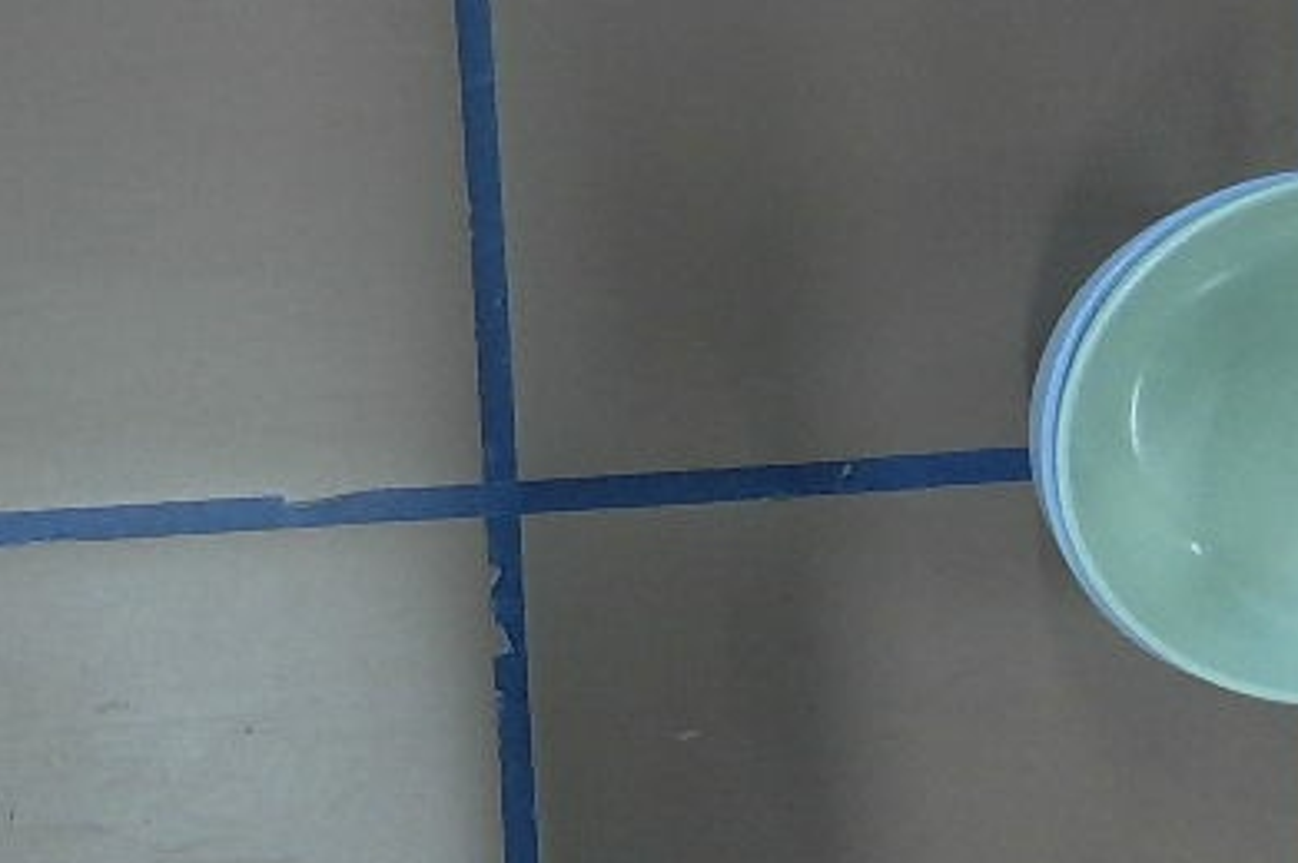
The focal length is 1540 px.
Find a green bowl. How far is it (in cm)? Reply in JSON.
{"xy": [1259, 476], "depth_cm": 44.0}
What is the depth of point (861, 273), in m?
0.448
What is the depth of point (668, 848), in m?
0.461
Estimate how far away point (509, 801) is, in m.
0.461
